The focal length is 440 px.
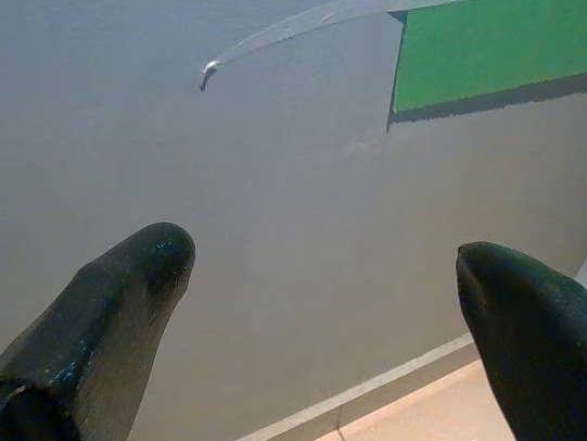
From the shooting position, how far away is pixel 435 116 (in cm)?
43.7

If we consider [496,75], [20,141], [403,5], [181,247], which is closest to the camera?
[181,247]

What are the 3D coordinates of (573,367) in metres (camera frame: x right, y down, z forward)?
(0.040, 0.021, 0.065)

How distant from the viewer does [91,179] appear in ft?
1.039

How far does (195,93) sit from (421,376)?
2.348 ft

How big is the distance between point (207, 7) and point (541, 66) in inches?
14.19

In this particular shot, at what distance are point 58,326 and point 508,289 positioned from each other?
0.247 ft

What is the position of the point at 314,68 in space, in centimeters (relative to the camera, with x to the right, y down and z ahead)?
(1.6, -11.9, 34.5)

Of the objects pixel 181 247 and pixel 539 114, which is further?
pixel 539 114

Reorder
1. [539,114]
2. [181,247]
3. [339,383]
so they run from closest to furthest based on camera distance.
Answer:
[181,247] → [539,114] → [339,383]

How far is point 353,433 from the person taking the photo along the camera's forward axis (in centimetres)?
80.2

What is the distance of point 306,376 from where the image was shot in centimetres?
67.5

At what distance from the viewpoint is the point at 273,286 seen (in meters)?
0.487

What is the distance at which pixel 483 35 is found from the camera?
0.398 meters

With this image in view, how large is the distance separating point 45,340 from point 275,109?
0.310 metres

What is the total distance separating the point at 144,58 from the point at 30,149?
9.6 cm

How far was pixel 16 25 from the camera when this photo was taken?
241mm

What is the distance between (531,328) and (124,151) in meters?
0.297

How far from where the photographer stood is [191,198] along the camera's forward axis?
366 millimetres

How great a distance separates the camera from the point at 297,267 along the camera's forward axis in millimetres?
486

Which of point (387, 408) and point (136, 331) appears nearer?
point (136, 331)

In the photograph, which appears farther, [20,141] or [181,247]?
[20,141]

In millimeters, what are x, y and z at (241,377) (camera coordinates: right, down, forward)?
(-69, 205, 580)
